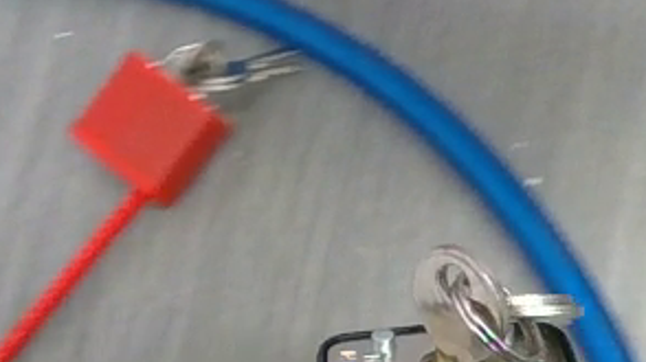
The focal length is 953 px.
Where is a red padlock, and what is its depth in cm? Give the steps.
Position in the image: (152, 128)
Edge pixels: (96, 92), (198, 170)
Span in the image = √((198 - 96)² + (170 - 92)²) = 128 px
True span ≈ 3.6 cm
Distance from the camera = focal length · true span / span in the image = 953 · 3.6 / 128 = 26.8 cm
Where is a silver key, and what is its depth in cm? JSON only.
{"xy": [454, 294], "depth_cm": 11.9}
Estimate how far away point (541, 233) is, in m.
0.257
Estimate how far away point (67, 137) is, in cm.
28.5
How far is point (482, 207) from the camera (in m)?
0.270
